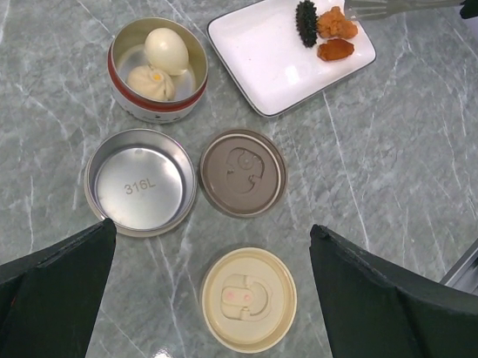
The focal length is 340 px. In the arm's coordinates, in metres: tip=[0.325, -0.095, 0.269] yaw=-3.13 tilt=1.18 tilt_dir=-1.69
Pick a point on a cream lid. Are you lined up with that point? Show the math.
Cream lid: at (248, 293)
Going straight down, the gripper lands at: (154, 265)
Offset right in the image ≈ 0.113 m
Offset up in the image ≈ -0.029 m
Image right, in the arm's axes = (cos(yaw), sin(yaw)) = (cos(-3.13), sin(-3.13)) = (-1.000, -0.012)
Image up, in the arm's axes = (-sin(yaw), cos(yaw)) = (0.012, -1.000)
Move = offset right × image right + offset up × image up = 0.113 × (-1.000, -0.012) + (-0.029) × (0.012, -1.000) = (-0.113, 0.028) m
Target = tip + move = (0.325, -0.095) + (-0.113, 0.028) = (0.212, -0.067) m
Distance to move = √((-0.113)² + 0.028²) = 0.116 m
Lined up (within 0.02 m)? 0.116 ≥ 0.02, so no
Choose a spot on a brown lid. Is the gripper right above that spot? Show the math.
Brown lid: at (242, 168)
Going straight down, the gripper lands at: (154, 265)
Offset right in the image ≈ 0.103 m
Offset up in the image ≈ 0.125 m
Image right, in the arm's axes = (cos(yaw), sin(yaw)) = (cos(-3.13), sin(-3.13)) = (-1.000, -0.012)
Image up, in the arm's axes = (-sin(yaw), cos(yaw)) = (0.012, -1.000)
Move = offset right × image right + offset up × image up = 0.103 × (-1.000, -0.012) + 0.125 × (0.012, -1.000) = (-0.101, -0.126) m
Target = tip + move = (0.325, -0.095) + (-0.101, -0.126) = (0.224, -0.221) m
Distance to move = √((-0.101)² + (-0.126)²) = 0.161 m
Lined up (within 0.02 m)? 0.161 ≥ 0.02, so no
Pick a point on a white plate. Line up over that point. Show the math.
White plate: at (277, 72)
Going straight down, the gripper lands at: (154, 265)
Offset right in the image ≈ 0.154 m
Offset up in the image ≈ 0.273 m
Image right, in the arm's axes = (cos(yaw), sin(yaw)) = (cos(-3.13), sin(-3.13)) = (-1.000, -0.012)
Image up, in the arm's axes = (-sin(yaw), cos(yaw)) = (0.012, -1.000)
Move = offset right × image right + offset up × image up = 0.154 × (-1.000, -0.012) + 0.273 × (0.012, -1.000) = (-0.151, -0.275) m
Target = tip + move = (0.325, -0.095) + (-0.151, -0.275) = (0.174, -0.370) m
Distance to move = √((-0.151)² + (-0.275)²) = 0.314 m
Lined up to begin with (within 0.02 m)? 0.314 ≥ 0.02, so no
